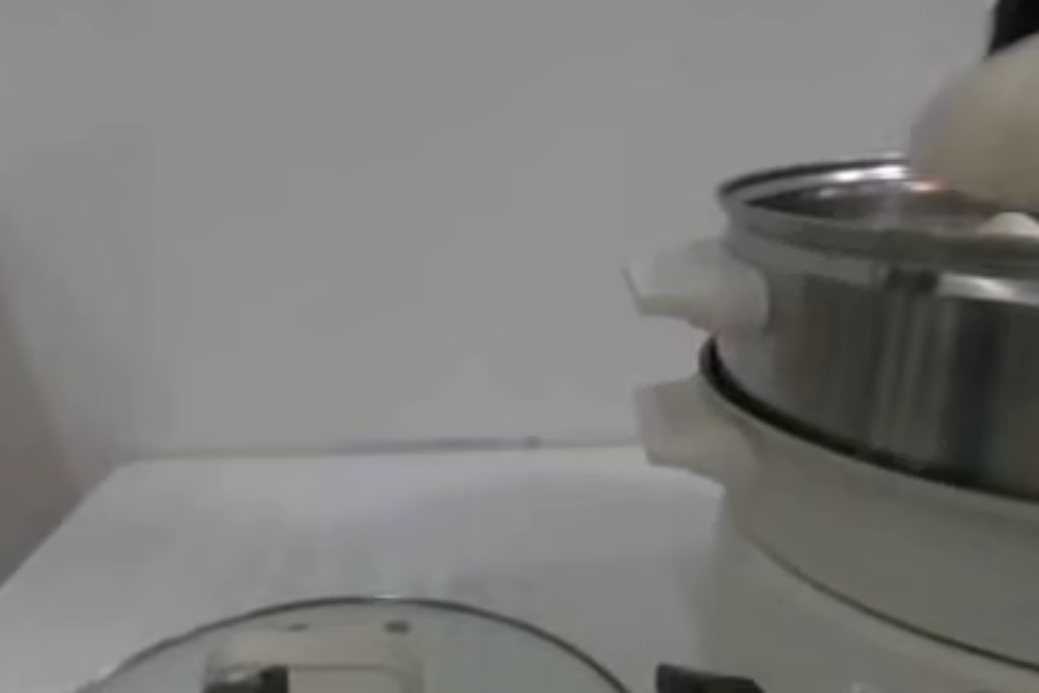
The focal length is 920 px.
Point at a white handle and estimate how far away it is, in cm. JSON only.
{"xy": [694, 286], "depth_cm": 33.4}
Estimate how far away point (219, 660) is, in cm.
35.6
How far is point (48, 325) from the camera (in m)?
0.699
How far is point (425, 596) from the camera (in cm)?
52.0
